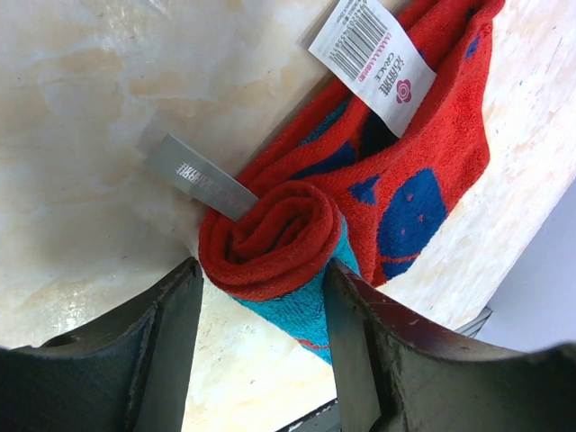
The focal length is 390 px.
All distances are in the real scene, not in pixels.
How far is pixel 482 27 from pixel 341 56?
2.74 inches

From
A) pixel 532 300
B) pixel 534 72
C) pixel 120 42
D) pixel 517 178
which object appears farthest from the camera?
pixel 532 300

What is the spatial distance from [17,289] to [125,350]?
0.065m

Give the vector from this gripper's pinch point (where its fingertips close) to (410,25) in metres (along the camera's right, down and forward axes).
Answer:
(0.058, -0.093, 0.005)

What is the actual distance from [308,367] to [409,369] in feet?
0.781

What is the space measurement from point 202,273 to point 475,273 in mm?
429

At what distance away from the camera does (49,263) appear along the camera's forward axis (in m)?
0.109

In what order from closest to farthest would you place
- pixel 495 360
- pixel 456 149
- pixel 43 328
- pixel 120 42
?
pixel 495 360 → pixel 120 42 → pixel 43 328 → pixel 456 149

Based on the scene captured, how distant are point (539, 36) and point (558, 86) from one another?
9.4 cm

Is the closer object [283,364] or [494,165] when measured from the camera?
[283,364]

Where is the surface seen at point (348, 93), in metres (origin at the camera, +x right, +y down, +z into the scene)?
(0.022, -0.046, 0.146)

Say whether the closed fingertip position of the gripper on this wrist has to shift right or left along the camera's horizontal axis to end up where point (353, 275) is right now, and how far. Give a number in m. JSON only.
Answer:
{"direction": "right", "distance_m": 0.031}

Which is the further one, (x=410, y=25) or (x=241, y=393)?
(x=241, y=393)

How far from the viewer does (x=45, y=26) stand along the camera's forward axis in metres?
0.080

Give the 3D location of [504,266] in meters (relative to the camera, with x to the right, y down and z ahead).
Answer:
(0.318, 0.075, 0.593)

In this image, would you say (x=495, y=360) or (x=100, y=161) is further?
(x=100, y=161)

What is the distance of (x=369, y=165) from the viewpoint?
151 millimetres

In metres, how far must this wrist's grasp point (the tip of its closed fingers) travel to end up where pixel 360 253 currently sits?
0.048

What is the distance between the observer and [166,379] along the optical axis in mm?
92

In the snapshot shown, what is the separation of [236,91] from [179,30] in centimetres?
2.7

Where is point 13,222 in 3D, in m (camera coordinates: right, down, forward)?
(-0.072, 0.002, 0.096)

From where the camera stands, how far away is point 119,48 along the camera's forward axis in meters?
0.092

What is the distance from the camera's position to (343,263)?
5.77 inches

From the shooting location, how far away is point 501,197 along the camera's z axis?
15.20 inches

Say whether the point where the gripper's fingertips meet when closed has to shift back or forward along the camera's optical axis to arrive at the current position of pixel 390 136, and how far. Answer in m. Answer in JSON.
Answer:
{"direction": "forward", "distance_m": 0.019}

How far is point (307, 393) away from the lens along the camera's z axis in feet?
1.030

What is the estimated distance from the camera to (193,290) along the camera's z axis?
127 mm
